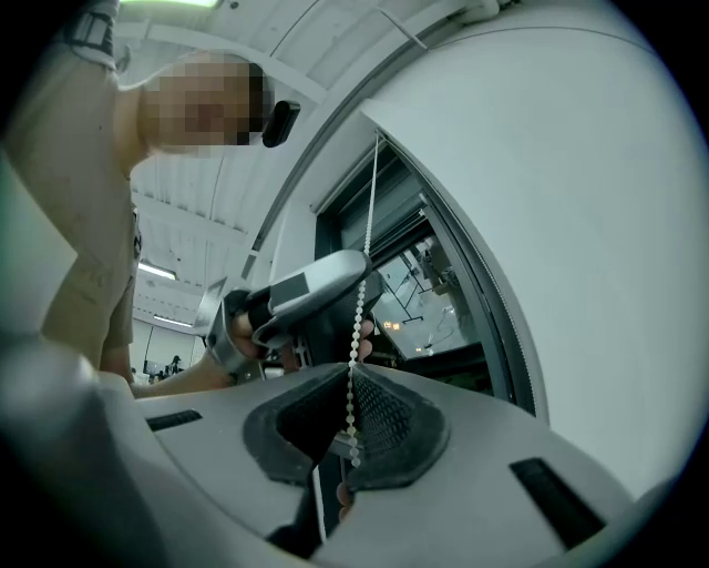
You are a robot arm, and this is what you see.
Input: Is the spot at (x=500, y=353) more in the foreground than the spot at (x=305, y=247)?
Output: yes
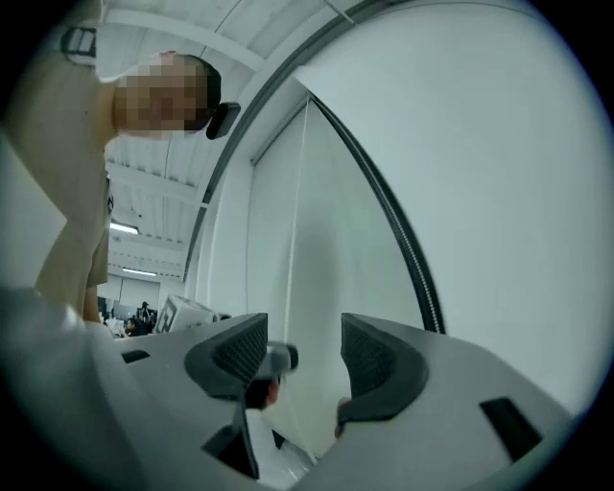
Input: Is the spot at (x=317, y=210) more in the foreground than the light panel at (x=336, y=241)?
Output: no
